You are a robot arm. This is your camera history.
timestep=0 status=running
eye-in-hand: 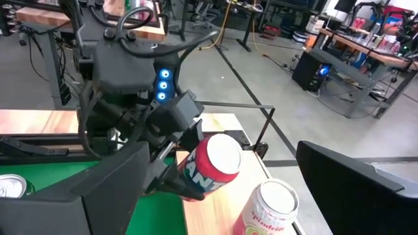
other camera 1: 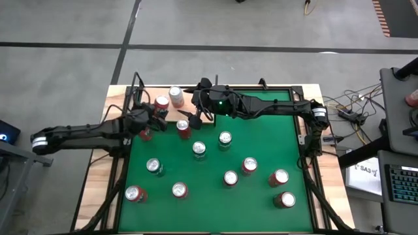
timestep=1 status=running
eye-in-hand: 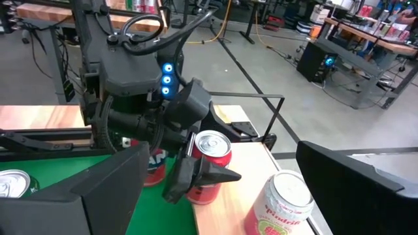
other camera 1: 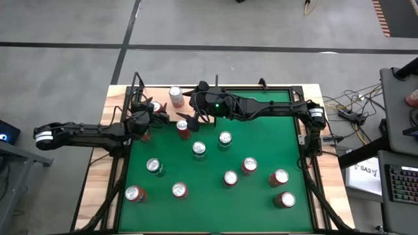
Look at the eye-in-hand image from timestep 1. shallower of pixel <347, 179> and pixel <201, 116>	pixel <347, 179>
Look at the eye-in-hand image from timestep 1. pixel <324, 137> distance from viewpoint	2.07 m
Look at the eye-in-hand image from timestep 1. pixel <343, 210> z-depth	0.08 m
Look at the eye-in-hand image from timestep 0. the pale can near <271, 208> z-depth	0.27 m
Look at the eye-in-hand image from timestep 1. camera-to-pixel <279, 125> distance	2.09 m
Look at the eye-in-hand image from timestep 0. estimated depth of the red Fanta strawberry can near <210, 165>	0.25 m
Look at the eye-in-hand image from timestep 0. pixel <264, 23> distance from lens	4.86 m
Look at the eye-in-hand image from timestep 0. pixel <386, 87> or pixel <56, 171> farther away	pixel <386, 87>
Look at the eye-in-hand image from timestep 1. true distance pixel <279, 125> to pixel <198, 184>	1.95 m
